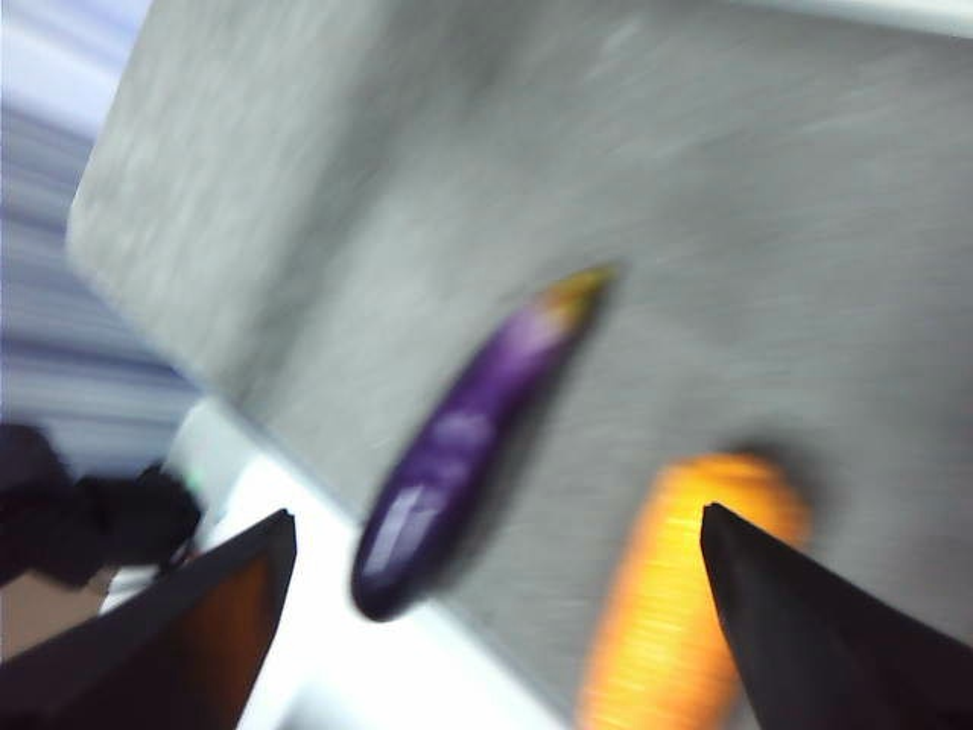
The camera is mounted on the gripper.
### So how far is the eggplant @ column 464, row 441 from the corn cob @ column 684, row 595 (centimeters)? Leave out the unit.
11.5

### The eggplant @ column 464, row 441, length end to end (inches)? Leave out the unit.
7.1

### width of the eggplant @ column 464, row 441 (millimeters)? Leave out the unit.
38

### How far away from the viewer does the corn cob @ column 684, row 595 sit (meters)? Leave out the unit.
0.234

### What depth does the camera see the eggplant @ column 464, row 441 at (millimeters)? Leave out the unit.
306

